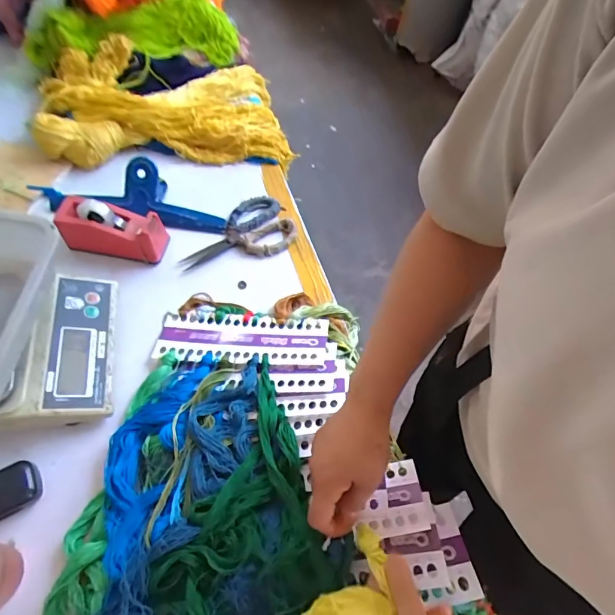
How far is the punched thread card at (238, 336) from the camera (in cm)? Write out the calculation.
Edge pixels: (158, 336), (327, 343)
Actual size across the view ≈ 24.1 cm
Apparent size = sqrt((327 - 158)^2 + (343 - 336)^2) = 169 px
Focal length ≈ 410 px
Distance from the camera = focal length * actual size / apparent size = 410 * 24.1 / 169 = 58.5 cm
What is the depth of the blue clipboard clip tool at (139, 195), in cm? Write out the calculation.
Edge pixels: (29, 188), (214, 216)
Actual size across the view ≈ 31.7 cm
Apparent size = sqrt((214 - 29)^2 + (216 - 188)^2) = 187 px
Distance from the camera = focal length * actual size / apparent size = 410 * 31.7 / 187 = 69.5 cm
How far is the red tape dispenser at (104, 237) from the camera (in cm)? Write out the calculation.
Edge pixels: (53, 218), (169, 241)
Actual size across the view ≈ 18.6 cm
Apparent size = sqrt((169 - 53)^2 + (241 - 218)^2) = 118 px
Distance from the camera = focal length * actual size / apparent size = 410 * 18.6 / 118 = 64.6 cm
